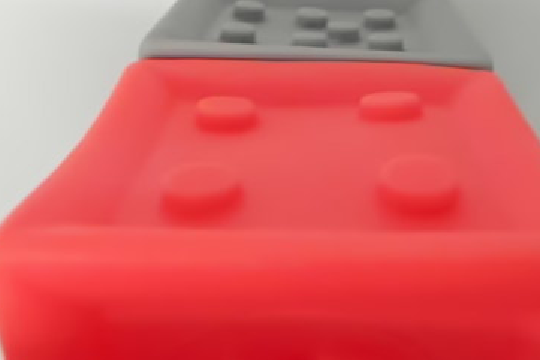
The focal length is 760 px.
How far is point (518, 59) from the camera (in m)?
0.165
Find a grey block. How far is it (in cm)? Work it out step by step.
Position in the image: (334, 27)
Endpoints: (163, 17), (465, 26)
Size in pixels = √((465 - 163)² + (26 - 17)²) = 302 px
Actual size ≈ 5.2 cm
Depth = focal length · actual size / size in pixels = 760 · 5.2 / 302 = 13.1 cm
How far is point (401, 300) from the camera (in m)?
0.066
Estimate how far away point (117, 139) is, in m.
0.084
